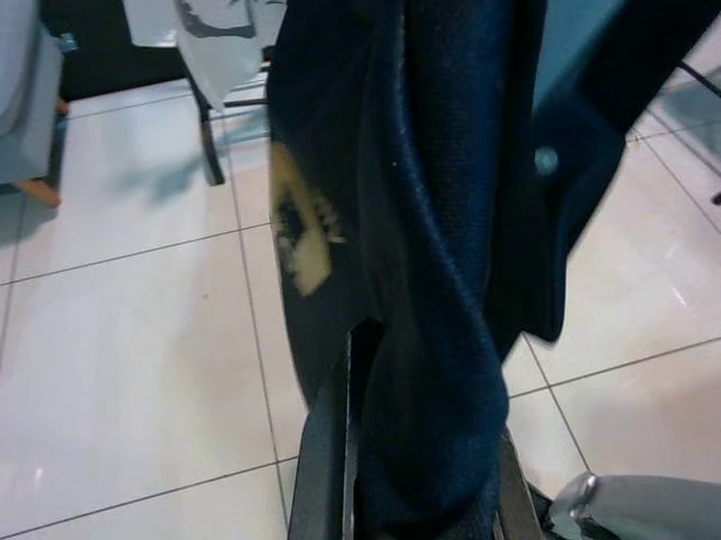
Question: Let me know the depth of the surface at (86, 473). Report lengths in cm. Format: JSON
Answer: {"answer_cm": 81.2}

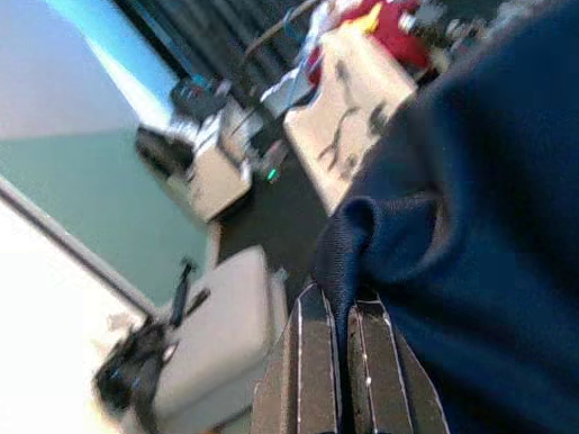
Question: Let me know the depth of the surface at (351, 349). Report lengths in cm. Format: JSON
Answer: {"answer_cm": 7.6}

